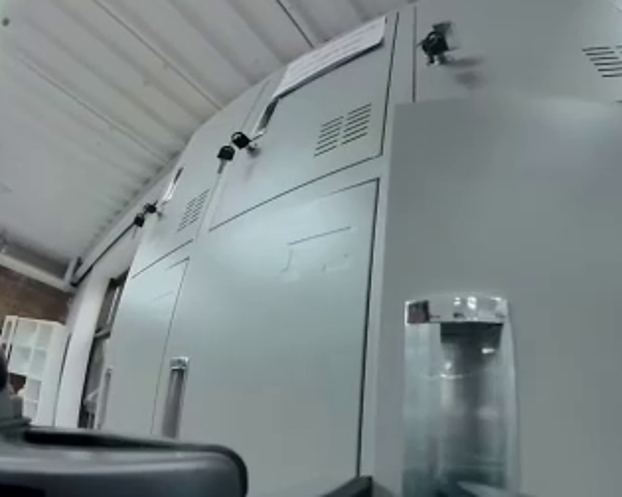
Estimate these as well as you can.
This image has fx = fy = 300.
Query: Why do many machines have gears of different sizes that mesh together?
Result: Gears of different sizes change the speed and turning force passed from one shaft to another.
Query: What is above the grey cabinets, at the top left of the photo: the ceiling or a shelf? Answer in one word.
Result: Ceiling
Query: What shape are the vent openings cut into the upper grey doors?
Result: They are narrow, straight slits.
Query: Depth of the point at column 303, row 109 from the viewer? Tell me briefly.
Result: Depth: 44.5 cm.
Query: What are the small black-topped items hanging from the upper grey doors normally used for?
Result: Locking and unlocking the doors
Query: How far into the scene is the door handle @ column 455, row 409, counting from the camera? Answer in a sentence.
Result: It's 9.1 cm away.
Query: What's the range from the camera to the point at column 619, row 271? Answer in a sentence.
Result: The point at column 619, row 271 sits about 8.6 cm away.
